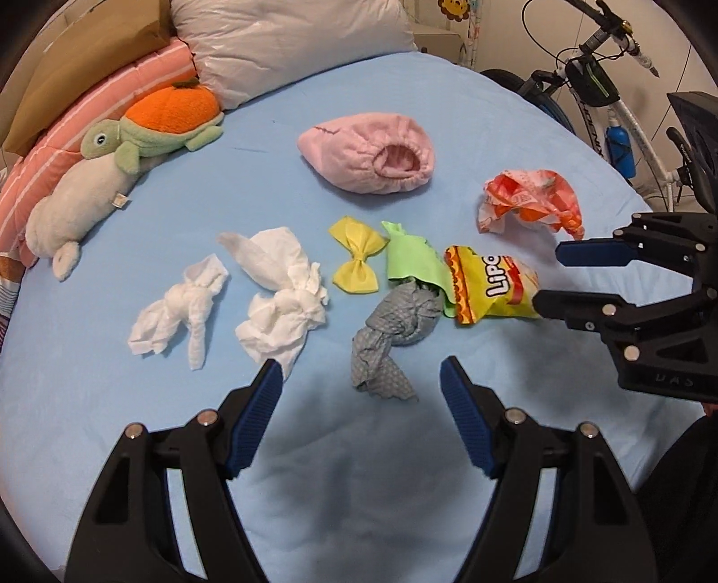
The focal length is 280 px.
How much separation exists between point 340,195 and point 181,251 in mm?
171

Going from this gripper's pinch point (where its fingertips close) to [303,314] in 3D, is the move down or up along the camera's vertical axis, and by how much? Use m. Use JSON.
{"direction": "up", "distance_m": 0.020}

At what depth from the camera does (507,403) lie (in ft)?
0.542

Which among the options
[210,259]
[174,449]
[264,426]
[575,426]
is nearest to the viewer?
[174,449]

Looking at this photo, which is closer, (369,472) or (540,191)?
(369,472)

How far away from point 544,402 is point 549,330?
0.059 m

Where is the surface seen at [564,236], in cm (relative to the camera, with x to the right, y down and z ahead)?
(20.9, -5.8, 22.4)

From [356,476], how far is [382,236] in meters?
0.186

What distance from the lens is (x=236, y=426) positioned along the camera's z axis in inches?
2.86

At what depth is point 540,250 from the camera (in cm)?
21.7

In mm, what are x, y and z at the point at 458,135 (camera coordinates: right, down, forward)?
(123, -200, 294)

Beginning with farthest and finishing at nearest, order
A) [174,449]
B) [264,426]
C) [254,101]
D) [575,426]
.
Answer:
[254,101] > [575,426] > [264,426] > [174,449]

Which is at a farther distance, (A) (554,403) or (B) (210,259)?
(B) (210,259)

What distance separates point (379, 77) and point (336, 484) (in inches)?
22.04

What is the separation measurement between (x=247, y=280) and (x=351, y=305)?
90 mm

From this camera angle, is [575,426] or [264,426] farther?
[575,426]

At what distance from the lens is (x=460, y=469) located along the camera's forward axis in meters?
0.149

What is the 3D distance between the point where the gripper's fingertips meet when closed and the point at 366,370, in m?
0.039

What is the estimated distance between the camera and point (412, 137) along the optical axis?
215 millimetres

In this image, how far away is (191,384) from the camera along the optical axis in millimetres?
179

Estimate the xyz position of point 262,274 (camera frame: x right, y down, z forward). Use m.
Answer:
(-0.068, -0.012, 0.180)

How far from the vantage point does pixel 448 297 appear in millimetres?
183

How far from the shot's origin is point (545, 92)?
49.1 cm

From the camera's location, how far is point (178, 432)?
0.069 meters

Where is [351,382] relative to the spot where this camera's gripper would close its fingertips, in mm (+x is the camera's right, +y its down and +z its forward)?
(-6, 25, 47)

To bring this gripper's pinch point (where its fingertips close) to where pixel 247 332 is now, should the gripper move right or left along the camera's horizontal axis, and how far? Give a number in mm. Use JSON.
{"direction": "left", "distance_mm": 73}

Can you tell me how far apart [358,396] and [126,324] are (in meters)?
0.239
